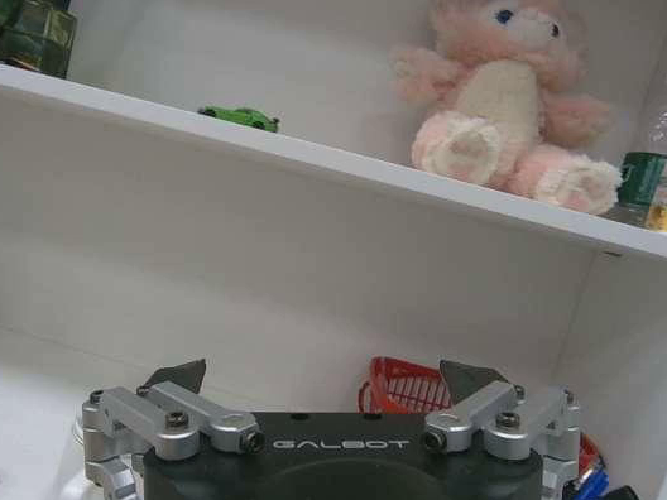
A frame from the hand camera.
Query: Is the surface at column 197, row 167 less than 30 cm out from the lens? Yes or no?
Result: no
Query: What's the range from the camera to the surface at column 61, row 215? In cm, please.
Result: 67.4
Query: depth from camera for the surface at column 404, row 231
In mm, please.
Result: 674
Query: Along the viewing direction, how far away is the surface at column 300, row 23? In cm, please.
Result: 65.0
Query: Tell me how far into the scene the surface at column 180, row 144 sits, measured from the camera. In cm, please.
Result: 66.5
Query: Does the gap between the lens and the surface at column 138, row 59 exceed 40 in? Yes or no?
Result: no
